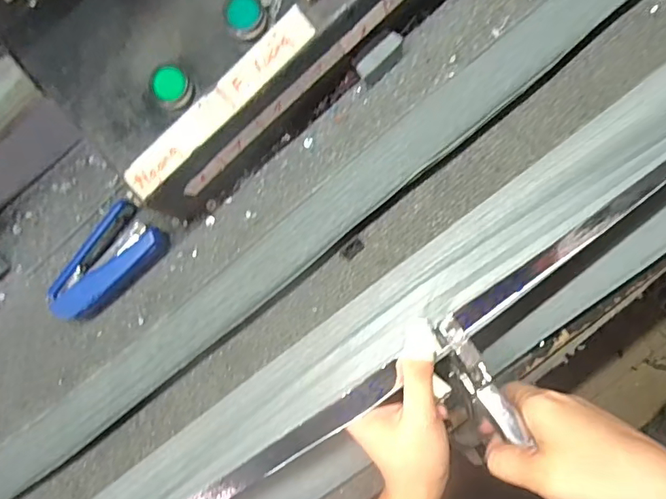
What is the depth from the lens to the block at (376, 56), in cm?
40.8
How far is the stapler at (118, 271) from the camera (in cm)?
42.9
